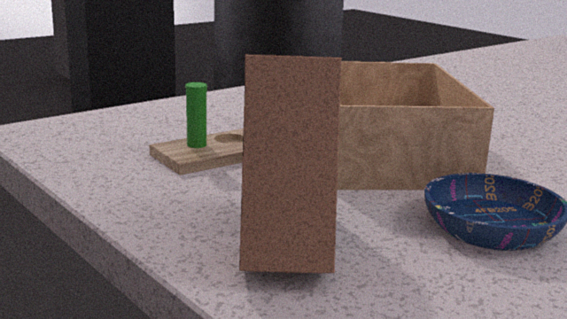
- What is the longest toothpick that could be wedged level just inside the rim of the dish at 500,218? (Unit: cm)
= 7.9
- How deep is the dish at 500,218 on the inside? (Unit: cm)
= 1.4
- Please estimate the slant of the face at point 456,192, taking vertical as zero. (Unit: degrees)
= 32
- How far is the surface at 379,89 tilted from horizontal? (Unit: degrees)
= 90
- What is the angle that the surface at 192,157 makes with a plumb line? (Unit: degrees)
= 88
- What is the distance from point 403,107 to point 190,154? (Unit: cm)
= 15.8
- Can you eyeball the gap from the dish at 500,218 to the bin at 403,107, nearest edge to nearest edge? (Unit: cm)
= 1.6
